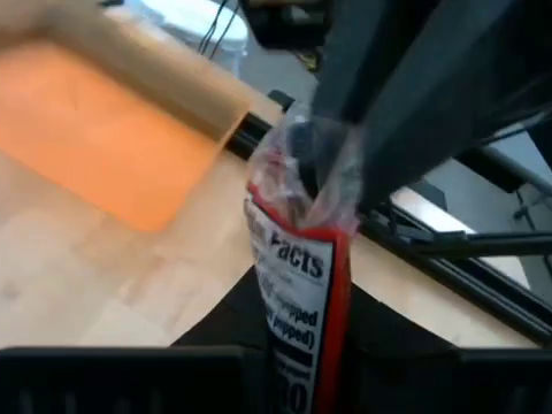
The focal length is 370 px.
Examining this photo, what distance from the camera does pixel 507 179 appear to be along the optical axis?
0.751m

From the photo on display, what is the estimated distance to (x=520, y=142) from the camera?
853mm

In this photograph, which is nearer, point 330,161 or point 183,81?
point 330,161

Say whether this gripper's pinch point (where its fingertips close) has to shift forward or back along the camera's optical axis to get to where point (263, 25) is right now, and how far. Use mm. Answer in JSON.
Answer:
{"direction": "forward", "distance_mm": 53}

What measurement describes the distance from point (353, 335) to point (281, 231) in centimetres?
2.1

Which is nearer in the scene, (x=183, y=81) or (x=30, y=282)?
(x=30, y=282)

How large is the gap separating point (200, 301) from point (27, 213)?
0.477 ft

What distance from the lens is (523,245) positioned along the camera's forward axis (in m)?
0.407

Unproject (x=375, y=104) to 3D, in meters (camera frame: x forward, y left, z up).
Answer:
(0.072, -0.019, 0.019)

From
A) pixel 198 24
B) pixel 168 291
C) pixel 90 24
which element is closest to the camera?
pixel 168 291

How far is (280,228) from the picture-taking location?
6.7 centimetres

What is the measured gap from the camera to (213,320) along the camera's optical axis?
0.066m

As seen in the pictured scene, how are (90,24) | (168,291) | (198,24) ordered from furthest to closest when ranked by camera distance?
(198,24) → (90,24) → (168,291)

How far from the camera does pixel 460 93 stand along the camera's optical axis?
0.077m

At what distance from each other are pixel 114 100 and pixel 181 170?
0.119 metres

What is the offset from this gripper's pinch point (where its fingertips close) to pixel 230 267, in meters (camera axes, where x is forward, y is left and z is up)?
(0.212, 0.043, -0.032)

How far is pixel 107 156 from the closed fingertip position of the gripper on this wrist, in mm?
202

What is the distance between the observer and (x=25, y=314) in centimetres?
21.8

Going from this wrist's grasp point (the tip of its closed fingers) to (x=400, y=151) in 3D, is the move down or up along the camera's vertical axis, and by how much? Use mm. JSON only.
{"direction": "up", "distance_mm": 31}

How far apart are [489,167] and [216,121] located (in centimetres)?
58.9

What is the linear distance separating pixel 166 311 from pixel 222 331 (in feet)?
0.729

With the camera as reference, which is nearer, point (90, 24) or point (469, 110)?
point (469, 110)

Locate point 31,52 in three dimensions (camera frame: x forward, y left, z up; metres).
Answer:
(0.383, 0.263, 0.167)

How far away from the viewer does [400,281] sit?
424 mm

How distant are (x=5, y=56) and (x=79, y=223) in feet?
0.717

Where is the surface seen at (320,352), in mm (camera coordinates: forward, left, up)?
(65, -8, -25)

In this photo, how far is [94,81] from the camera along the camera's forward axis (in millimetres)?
402
